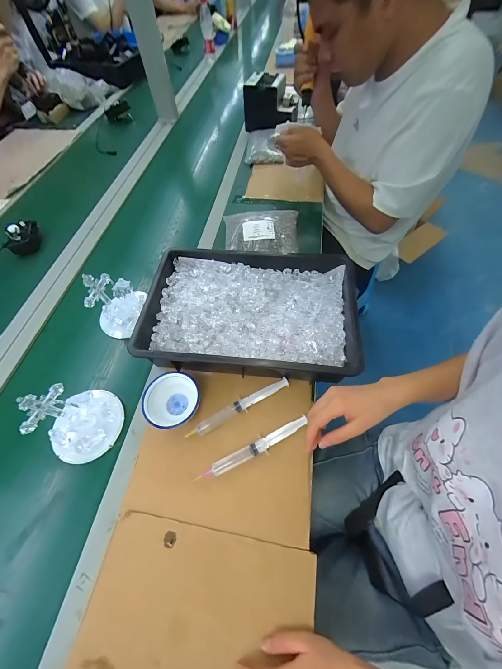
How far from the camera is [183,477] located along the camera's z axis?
42.9 cm

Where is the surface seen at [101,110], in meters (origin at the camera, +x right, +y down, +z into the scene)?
(-0.752, -1.126, 1.279)

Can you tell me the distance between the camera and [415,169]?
560mm

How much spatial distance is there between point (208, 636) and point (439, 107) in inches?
37.75

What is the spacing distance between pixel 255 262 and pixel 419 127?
1.380 ft

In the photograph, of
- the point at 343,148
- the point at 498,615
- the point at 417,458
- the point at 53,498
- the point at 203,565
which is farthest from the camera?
the point at 343,148

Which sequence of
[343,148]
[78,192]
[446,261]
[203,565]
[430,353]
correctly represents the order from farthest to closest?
1. [446,261]
2. [430,353]
3. [78,192]
4. [343,148]
5. [203,565]

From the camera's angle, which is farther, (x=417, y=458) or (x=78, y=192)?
(x=78, y=192)

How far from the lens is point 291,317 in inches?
21.32

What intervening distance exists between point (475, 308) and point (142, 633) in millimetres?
1860

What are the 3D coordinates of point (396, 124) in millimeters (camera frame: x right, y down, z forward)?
(307, -442, 536)

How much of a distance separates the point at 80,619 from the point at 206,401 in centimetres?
33.8

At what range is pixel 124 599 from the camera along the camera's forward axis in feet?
1.180

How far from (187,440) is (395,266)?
134.2 cm

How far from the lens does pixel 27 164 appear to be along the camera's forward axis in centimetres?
107.4

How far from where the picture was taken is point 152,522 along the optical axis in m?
0.400

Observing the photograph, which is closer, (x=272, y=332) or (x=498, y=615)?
(x=498, y=615)

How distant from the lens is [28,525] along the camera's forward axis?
1.372 feet

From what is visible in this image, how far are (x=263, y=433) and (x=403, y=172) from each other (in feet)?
2.099

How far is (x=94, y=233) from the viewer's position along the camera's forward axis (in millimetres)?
875

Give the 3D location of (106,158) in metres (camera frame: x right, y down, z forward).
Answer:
(-0.644, -0.785, 1.135)

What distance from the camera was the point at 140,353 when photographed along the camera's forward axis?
45.0 centimetres

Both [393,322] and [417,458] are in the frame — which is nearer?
[417,458]
